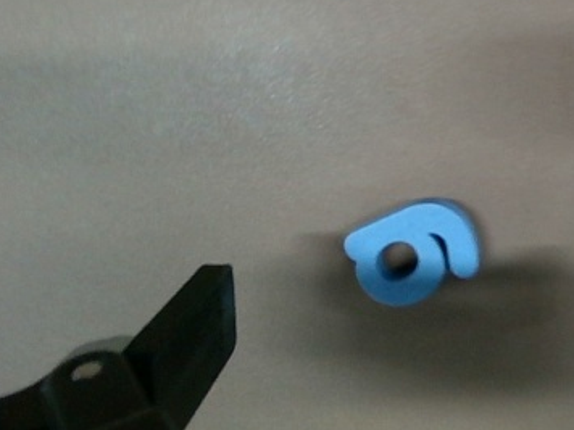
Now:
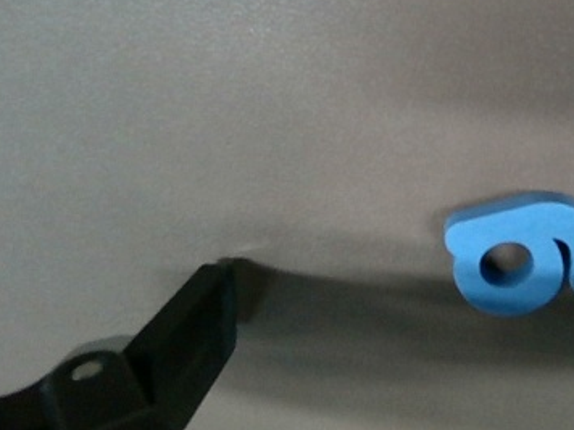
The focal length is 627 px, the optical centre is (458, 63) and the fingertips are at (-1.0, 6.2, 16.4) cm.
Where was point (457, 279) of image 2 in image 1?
[359, 278]
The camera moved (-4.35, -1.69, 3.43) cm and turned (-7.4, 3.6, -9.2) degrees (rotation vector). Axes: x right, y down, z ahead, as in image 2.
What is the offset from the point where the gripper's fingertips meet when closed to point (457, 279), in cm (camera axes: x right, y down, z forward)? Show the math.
Match in image 1: (359, 278)
Lens distortion: small
Without the rotation = (359, 278) rotated by (7.4, -3.6, 9.2) degrees = (296, 172)
Shift in x = 296 - 457 = -161 px
Pixels from centre = 296 - 458 = -162 px
Depth = (focal length * move right - pixels from centre * move ahead) / shift = (627 * (-4.35) - (-162) * 3.43) / (-161) = (-2727.45 - (-555.66)) / (-161) = -2171.79 / (-161) = 13.5 cm
Right of the camera = (x - centre x) * depth / focal length = (457 - 458) * 13.5 / 627 = 0.0 cm
Down from the camera = (y - centre y) * depth / focal length = (279 - 63) * 13.5 / 627 = 4.7 cm
From the fingertips = (right, down, depth) - fingertips = (0.0, 4.7, 13.5) - (-1.0, 6.2, 16.4) = (1.0, -1.5, -2.9) cm
Is that point where the fingertips would close? maybe
